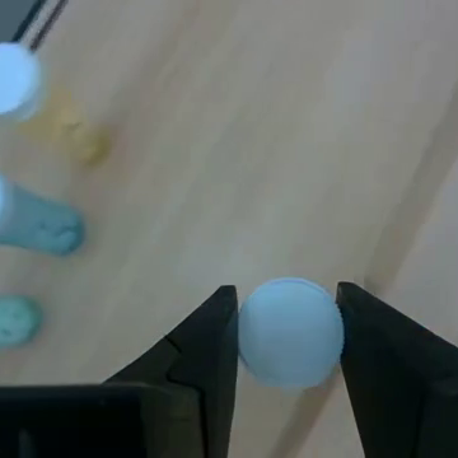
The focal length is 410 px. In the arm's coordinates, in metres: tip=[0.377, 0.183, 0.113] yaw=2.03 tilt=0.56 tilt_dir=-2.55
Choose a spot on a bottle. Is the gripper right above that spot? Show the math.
Bottle: pixel (289, 332)
Where the gripper would land: (283, 304)
Gap right in the image: about 0.001 m
Gap up in the image: about -0.007 m
Image right, in the arm's axes = (cos(yaw), sin(yaw)) = (cos(2.03), sin(2.03)) = (-0.443, 0.896)
Image up, in the arm's axes = (-sin(yaw), cos(yaw)) = (-0.896, -0.443)
Move = gap right * image right + gap up * image up = 0.001 * (-0.443, 0.896) + (-0.007) * (-0.896, -0.443) = (0.006, 0.004) m
Goal = tip + move = (0.377, 0.183) + (0.006, 0.004) = (0.383, 0.187) m
Distance to move = sqrt(0.006^2 + 0.004^2) = 0.007 m
Lined up (within 0.02 m)? 0.007 < 0.02, so yes
